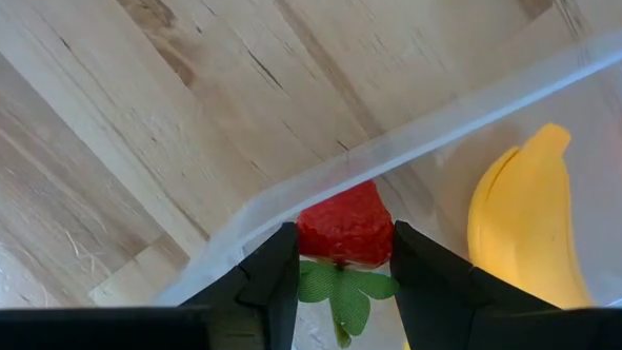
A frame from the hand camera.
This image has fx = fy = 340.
Please compare the red strawberry near (x=346, y=226) and the yellow banana near (x=530, y=222) and say which is nearer to the camera.
the red strawberry
Can you tell me which is farther away, the point at (x=269, y=15) or the point at (x=378, y=347)?
the point at (x=378, y=347)
What's the as-the-crow-flies distance from the yellow banana near (x=530, y=222) to the red strawberry near (x=346, y=226) in centimetres?
8.1cm
camera to the point at (x=249, y=59) distance pls
In centimetres, please.
12.2cm
